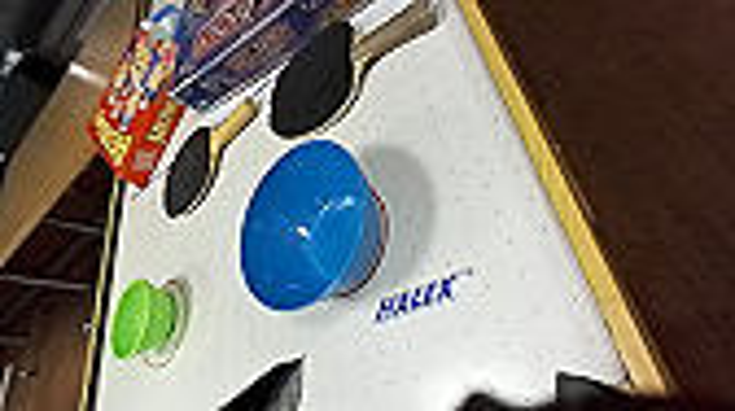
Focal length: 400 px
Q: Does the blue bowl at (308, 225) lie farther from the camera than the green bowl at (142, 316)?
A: no
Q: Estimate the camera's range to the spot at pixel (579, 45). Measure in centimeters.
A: Close to 108.6 cm.
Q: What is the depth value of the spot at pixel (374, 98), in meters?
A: It's 0.425 m away.
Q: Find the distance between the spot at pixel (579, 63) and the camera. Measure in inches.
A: 42.2 in or so.
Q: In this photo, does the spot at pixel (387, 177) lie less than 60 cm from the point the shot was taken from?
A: yes
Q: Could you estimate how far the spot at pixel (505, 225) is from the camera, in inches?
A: Roughly 11.6 in from the viewpoint.
